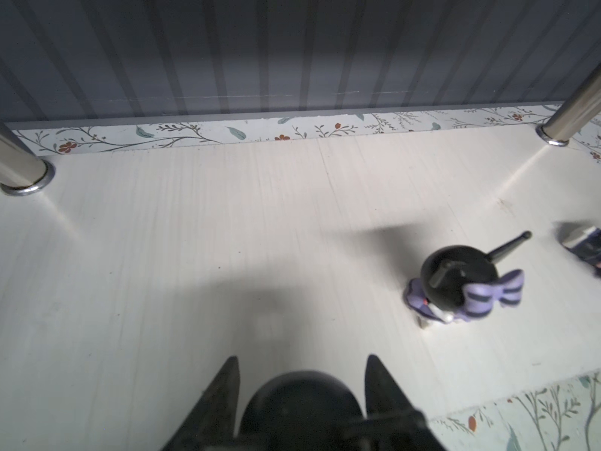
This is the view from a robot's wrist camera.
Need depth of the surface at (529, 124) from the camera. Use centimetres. 26.6
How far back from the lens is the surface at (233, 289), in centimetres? 15.0
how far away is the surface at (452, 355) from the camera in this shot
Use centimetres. 14.2
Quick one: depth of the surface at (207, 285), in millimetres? 150
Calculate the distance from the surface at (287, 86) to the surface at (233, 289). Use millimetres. 296
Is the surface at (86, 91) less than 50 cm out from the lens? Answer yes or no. Yes.
